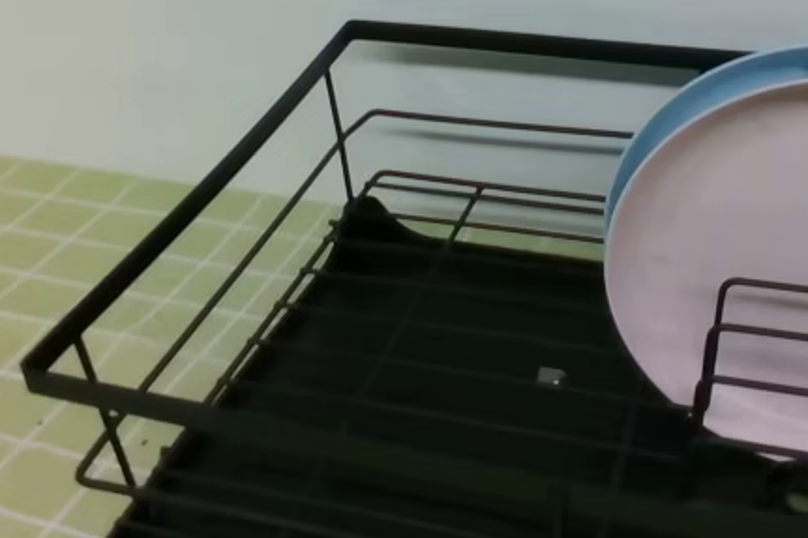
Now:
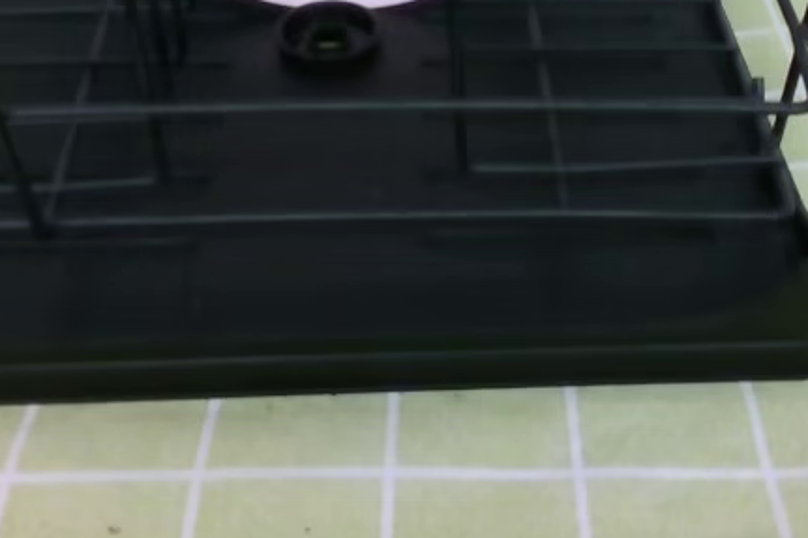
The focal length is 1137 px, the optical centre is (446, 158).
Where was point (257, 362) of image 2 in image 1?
out of view
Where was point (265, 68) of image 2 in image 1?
[742, 512]
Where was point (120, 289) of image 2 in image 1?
out of view
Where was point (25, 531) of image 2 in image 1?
out of view
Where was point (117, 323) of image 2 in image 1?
out of view
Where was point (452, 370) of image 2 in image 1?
out of view
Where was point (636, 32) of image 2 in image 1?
out of view
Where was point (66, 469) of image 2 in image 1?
out of view
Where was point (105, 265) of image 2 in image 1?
out of view
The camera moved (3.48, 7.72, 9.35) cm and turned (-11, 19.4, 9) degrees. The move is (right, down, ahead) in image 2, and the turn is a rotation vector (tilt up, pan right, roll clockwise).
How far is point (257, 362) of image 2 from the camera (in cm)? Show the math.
In image 1: out of view, so can't triangulate
Estimated depth ≈ 31.8 cm
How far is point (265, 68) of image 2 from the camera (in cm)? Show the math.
In image 1: (742, 512)
Lens distortion: small
Corrected for the turn = (742, 512) rotated by (11, -19.4, -9) degrees = (379, 257)
Disparity in y = 257 − 68 = 189 px
Pixels from centre = 257 − 158 = 99 px
Depth = (focal length × move down − pixels from centre × move ahead) / disparity = (1137 × 7.72 − 99 × 9.35) / 189 = (8777.64 − 925.65) / 189 = 7851.99 / 189 = 41.5 cm
